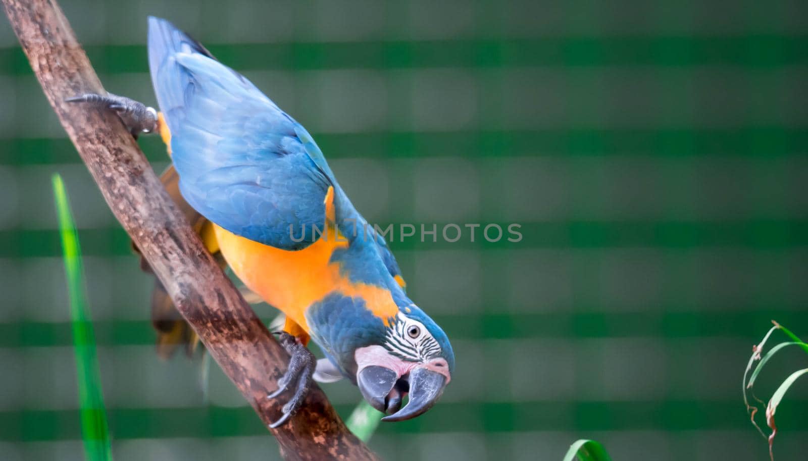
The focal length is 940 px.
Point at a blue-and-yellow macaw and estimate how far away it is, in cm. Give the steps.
Position in the image: (269, 221)
Edge pixels: (149, 17), (421, 412)
Size in pixels = sqrt((421 - 149)^2 + (412 - 17)^2) = 480 px
Real size: about 44.0 cm
Distance = focal length * real size / size in pixels = 940 * 44.0 / 480 = 86.2 cm
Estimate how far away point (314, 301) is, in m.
0.877
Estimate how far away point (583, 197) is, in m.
0.947
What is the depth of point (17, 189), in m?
0.982
